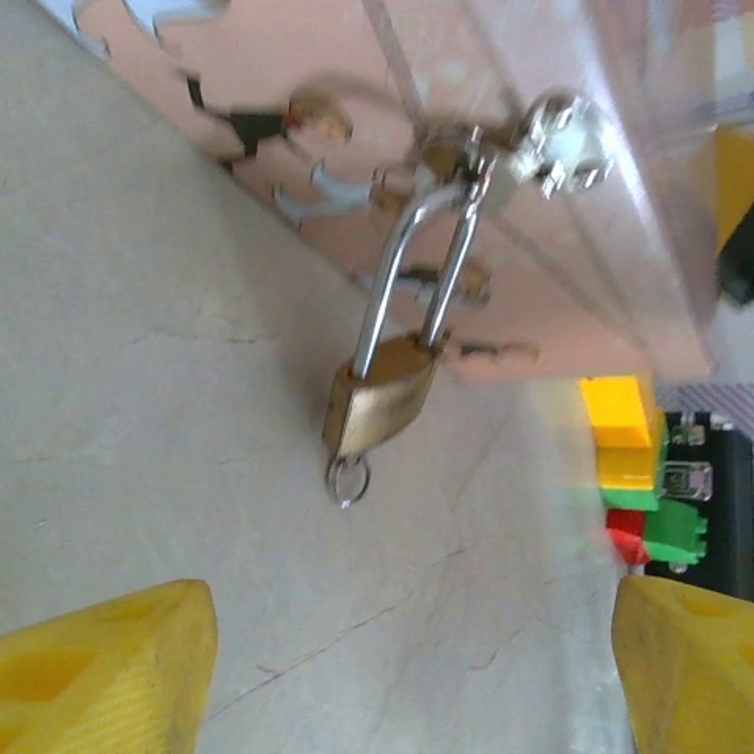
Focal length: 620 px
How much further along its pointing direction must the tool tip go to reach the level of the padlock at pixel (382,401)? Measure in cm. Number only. 5.9
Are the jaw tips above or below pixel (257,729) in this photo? above
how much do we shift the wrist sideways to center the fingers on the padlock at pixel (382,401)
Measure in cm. 0.6 left
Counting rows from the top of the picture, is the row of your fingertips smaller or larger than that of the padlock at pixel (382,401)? larger
